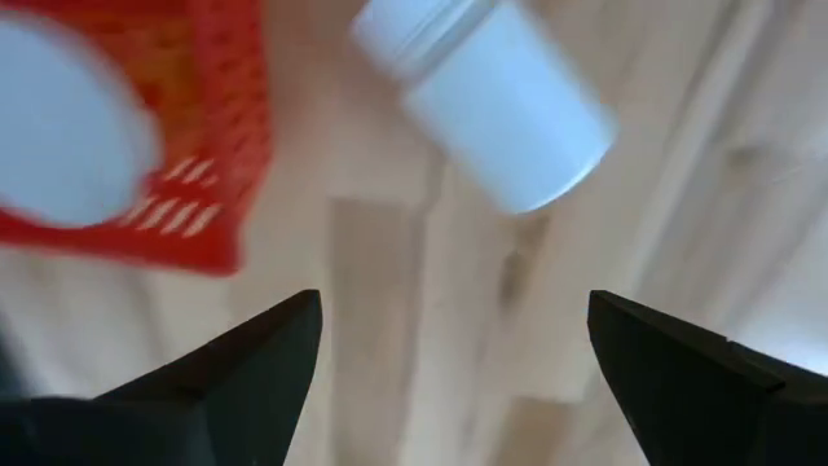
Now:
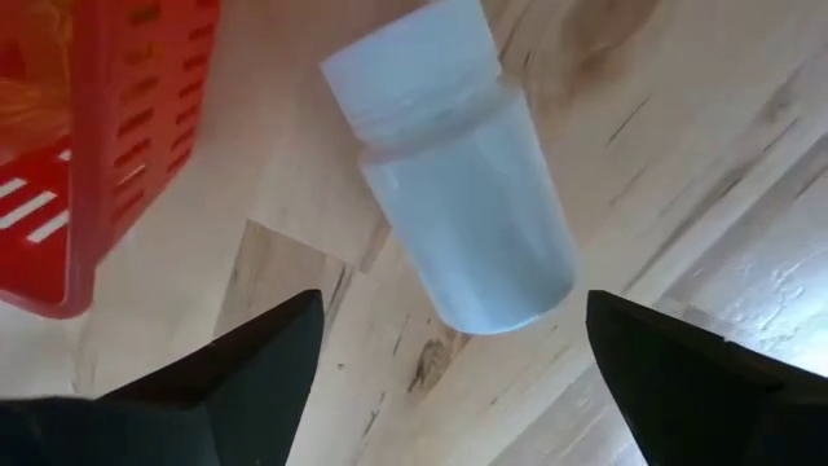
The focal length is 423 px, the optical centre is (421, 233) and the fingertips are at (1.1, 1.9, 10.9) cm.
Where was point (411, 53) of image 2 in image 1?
out of view
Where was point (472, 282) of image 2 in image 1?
[515, 161]
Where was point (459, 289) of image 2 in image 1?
[507, 172]
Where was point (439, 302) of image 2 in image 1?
[496, 193]
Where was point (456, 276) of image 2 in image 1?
[500, 161]
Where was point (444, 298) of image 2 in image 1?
[498, 186]
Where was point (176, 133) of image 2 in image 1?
[260, 134]
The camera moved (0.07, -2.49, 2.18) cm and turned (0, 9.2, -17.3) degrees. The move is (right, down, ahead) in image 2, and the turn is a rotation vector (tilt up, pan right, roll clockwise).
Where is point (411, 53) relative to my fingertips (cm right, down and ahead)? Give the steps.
Match in image 1: out of view, so can't triangulate
Depth ~ 7.8 cm
Right of the camera = (x - centre x) * depth / focal length = (411 - 421) * 7.8 / 423 = -0.2 cm
Down from the camera = (y - centre y) * depth / focal length = (53 - 233) * 7.8 / 423 = -3.3 cm
From the fingertips = (right, down, depth) - fingertips = (-0.2, -3.3, 7.8) - (1.1, 1.9, 10.9) = (-1.3, -5.2, -3.1) cm
Is that point where the fingertips would close? no
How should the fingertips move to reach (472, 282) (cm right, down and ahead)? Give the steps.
Match in image 1: (515, 161)
Lens distortion: small
Corrected for the turn = (515, 161) rotated by (0, -9.2, 17.3) degrees = (463, 183)
Disparity in y = 183 - 282 = -99 px
Pixels from centre = 183 - 233 = -50 px
Depth = (focal length * move down - pixels from centre * move ahead) / disparity = (423 * (-2.49) - (-50) * 2.18) / (-99) = (-1053.27 - (-109)) / (-99) = -944.27 / (-99) = 9.5 cm
Right of the camera = (x - centre x) * depth / focal length = (472 - 421) * 9.5 / 423 = 1.1 cm
Down from the camera = (y - centre y) * depth / focal length = (282 - 233) * 9.5 / 423 = 1.1 cm
From the fingertips = (right, down, depth) - fingertips = (1.1, 1.1, 9.5) - (1.1, 1.9, 10.9) = (0.0, -0.8, -1.4) cm
Is that point where the fingertips would close? maybe
